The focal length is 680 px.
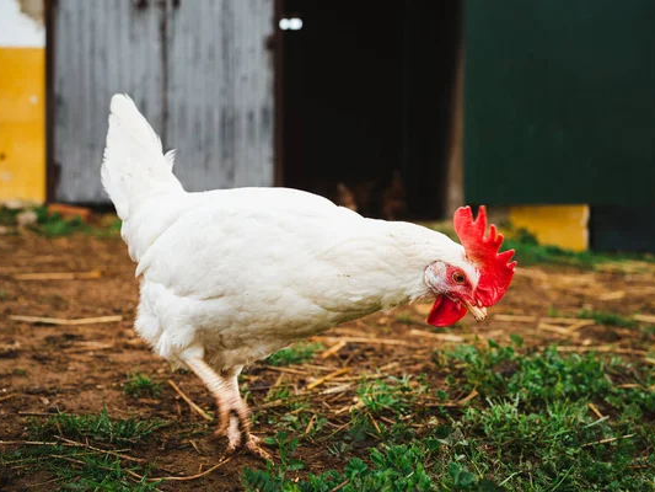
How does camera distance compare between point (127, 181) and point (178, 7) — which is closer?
point (127, 181)

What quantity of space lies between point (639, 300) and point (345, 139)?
8.19 metres

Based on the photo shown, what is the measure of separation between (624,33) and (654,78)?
625 millimetres

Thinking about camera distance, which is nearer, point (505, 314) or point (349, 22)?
point (505, 314)

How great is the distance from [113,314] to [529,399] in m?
2.71

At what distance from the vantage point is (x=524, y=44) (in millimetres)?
7802

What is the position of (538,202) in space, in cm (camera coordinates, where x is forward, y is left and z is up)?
(799, -249, 51)

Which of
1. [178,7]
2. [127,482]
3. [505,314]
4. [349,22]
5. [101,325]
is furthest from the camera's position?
[349,22]

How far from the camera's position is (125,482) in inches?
89.9

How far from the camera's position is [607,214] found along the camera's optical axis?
8634 mm

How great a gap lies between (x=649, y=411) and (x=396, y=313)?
2.04m

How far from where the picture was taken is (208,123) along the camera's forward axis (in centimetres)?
820

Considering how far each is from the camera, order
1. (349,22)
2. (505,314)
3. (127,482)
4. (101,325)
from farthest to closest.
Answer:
1. (349,22)
2. (505,314)
3. (101,325)
4. (127,482)

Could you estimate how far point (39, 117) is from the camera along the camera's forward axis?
799 cm

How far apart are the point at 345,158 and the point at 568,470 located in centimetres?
1102

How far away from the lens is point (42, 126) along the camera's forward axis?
800 centimetres

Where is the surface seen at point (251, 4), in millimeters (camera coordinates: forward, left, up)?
(8068, 904, 2866)

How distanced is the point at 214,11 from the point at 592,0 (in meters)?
4.42

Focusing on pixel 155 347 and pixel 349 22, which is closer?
pixel 155 347

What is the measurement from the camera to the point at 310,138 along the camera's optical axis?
43.0ft

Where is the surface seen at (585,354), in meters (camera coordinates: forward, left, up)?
(3.87, -1.47, -0.62)

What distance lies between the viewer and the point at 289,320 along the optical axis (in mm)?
2341

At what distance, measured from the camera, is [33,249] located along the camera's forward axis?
6.51m
